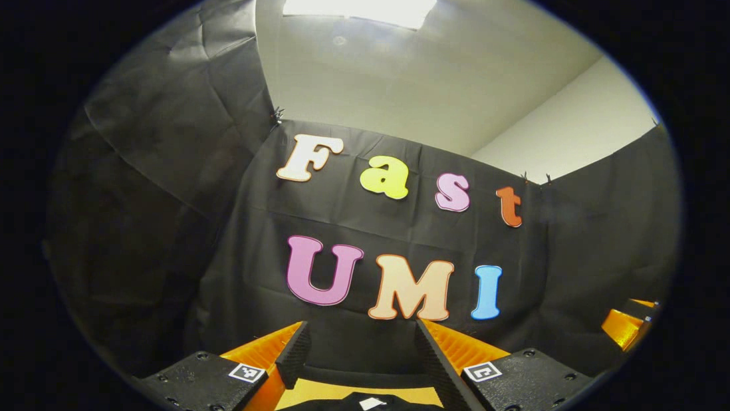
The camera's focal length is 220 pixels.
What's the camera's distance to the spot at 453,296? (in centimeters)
73 cm

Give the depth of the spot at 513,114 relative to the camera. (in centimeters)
158 cm

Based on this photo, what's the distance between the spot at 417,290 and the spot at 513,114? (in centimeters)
214 cm

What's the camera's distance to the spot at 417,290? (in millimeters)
733 mm

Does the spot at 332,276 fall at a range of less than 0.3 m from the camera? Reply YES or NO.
NO

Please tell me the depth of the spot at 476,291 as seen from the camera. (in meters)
0.73 m

